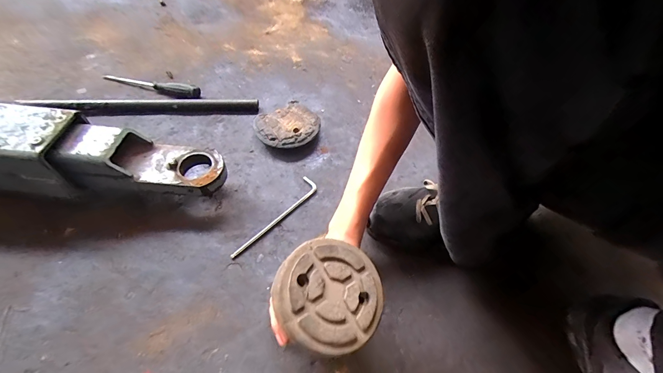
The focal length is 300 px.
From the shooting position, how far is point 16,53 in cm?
77.2

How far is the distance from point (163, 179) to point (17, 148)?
0.181 m

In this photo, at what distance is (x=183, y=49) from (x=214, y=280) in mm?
659

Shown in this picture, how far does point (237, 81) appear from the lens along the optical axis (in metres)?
0.733

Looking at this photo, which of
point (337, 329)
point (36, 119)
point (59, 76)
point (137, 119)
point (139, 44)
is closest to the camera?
point (337, 329)

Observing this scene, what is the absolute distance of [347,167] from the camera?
568mm

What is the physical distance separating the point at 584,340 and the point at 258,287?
0.419m

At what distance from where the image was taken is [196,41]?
2.786 feet

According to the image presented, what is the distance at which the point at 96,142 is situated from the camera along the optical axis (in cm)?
45.2

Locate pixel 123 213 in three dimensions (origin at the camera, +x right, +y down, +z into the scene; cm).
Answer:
(-34.9, 4.5, 50.8)

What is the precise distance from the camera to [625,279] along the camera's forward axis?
1.584 feet

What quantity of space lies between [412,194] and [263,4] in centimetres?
88.9

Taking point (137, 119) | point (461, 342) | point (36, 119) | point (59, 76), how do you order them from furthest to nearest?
point (59, 76), point (137, 119), point (36, 119), point (461, 342)

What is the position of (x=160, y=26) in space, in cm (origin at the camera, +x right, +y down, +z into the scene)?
(-49.6, -46.5, 87.8)

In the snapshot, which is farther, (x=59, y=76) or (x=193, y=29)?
(x=193, y=29)

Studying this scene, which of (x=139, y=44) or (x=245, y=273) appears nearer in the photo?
(x=245, y=273)

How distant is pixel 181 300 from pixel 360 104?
0.505m

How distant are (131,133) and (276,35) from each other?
1.820ft

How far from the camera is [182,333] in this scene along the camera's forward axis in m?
0.394

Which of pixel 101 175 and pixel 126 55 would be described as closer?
pixel 101 175

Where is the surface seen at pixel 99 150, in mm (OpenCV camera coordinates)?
(-340, -53, 444)

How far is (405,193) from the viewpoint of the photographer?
487mm

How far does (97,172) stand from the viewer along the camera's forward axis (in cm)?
45.1
